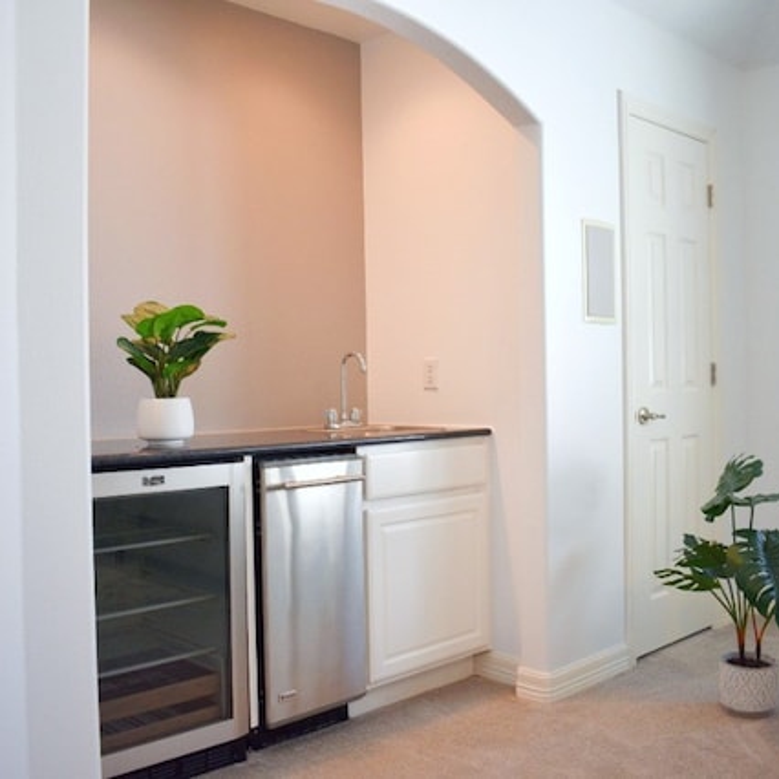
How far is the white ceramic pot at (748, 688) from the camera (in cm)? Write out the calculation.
Edges: (748, 655), (748, 715)
True span ≈ 19.6 cm
Apparent span = 715 − 655 = 60 px
Focal length ≈ 890 px
Depth = focal length × true span ÷ apparent span = 890 × 19.6 ÷ 60 = 290.7 cm
